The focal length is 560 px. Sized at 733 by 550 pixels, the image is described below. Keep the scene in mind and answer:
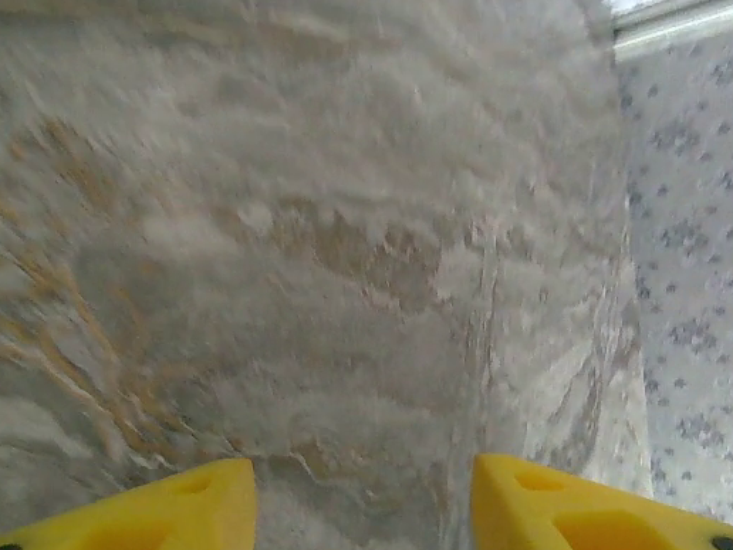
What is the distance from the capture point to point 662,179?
2.169 ft

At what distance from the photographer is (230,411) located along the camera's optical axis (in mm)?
207

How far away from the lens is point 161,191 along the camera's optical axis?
7.45 inches

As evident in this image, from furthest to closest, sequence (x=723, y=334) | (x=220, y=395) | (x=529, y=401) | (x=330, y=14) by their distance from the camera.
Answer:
1. (x=723, y=334)
2. (x=529, y=401)
3. (x=330, y=14)
4. (x=220, y=395)

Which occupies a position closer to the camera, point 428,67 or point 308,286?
point 308,286

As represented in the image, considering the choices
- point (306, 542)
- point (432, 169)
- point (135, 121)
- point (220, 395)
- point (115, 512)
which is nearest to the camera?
point (115, 512)

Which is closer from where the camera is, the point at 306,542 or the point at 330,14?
the point at 306,542

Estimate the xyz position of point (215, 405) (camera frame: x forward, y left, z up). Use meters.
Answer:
(0.201, 0.055, -0.048)

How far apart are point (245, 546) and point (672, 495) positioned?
76.9cm

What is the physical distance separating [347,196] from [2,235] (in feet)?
0.477

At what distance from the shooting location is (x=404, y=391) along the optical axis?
28.7 cm

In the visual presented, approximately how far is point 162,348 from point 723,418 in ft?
2.254

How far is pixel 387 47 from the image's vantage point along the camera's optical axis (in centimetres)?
28.9

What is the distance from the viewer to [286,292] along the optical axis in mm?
230

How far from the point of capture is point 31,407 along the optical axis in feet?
0.511

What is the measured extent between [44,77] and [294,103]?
10.1 centimetres

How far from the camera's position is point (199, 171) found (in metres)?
0.201

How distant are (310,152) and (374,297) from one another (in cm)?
7.6

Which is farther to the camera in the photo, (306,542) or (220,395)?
(306,542)

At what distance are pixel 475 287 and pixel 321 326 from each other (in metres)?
0.133

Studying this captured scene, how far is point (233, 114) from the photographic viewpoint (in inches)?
8.39

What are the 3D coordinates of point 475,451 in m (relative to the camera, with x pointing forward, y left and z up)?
(0.336, -0.065, -0.106)

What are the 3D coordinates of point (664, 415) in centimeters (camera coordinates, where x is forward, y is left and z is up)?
(69.5, -36.9, -17.5)
